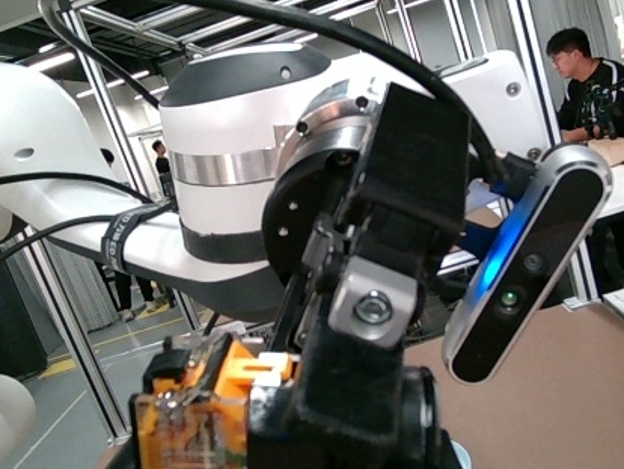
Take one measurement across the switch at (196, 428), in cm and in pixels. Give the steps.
Real size: about 2.5 cm
Endpoints: (135, 407), (246, 446)
Apparent size = sqrt((246 - 135)^2 + (446 - 407)^2) = 118 px
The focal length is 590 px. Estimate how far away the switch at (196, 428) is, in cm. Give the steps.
Distance from the camera = focal length * real size / apparent size = 590 * 2.5 / 118 = 12.5 cm
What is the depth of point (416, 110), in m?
0.152
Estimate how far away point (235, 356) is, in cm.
13.6
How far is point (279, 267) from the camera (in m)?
0.237
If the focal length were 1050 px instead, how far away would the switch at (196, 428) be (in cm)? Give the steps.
Distance from the camera = focal length * real size / apparent size = 1050 * 2.5 / 118 = 22.2 cm
